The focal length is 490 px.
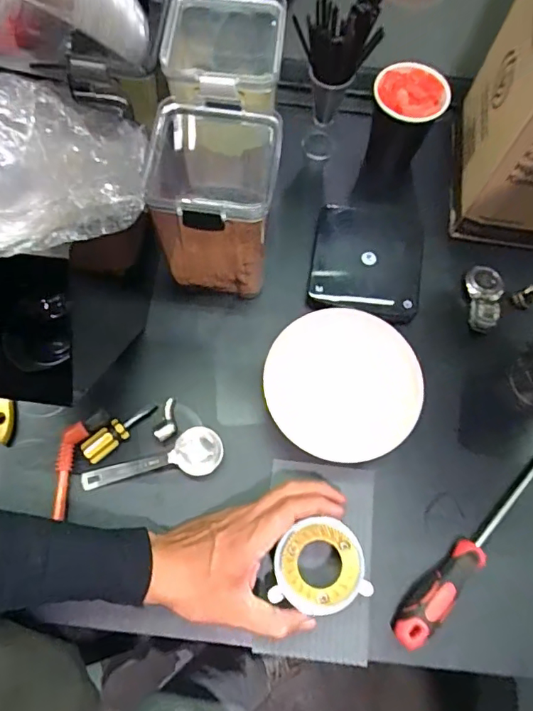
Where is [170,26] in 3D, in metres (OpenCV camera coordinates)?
(-0.086, -0.295, 0.443)

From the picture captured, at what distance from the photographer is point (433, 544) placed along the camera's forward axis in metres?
0.459

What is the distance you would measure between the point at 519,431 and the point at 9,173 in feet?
1.624

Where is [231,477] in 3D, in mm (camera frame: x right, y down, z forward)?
(-34, 117, 474)

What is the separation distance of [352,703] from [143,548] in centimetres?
110.4

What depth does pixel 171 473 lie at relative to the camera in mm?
475

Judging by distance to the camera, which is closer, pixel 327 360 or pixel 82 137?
pixel 82 137

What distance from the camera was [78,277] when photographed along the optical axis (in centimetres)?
53.0

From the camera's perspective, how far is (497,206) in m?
0.505

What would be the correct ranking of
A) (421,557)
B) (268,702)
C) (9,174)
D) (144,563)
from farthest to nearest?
(268,702)
(421,557)
(144,563)
(9,174)

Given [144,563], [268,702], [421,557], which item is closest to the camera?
[144,563]

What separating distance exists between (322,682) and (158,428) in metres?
1.059

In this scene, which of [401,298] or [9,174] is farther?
[401,298]

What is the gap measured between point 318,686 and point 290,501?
105.9 cm

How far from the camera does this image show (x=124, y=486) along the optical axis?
469 mm

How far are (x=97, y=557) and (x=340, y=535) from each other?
0.195 meters

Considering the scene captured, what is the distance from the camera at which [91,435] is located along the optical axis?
467 mm

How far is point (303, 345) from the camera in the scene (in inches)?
18.09

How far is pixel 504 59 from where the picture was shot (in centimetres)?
47.4

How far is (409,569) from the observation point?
45.2cm

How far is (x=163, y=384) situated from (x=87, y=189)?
0.224 meters

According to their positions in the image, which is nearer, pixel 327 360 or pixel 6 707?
pixel 6 707

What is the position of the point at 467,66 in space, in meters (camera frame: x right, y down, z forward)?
(0.256, -0.369, 0.630)
